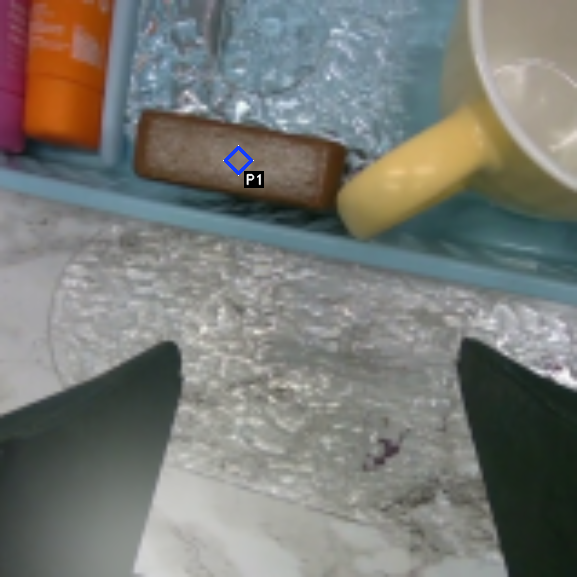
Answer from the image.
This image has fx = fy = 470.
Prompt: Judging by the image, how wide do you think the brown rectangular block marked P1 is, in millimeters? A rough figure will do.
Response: About 20 millimetres

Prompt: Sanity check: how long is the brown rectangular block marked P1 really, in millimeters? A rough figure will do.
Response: About 61 millimetres

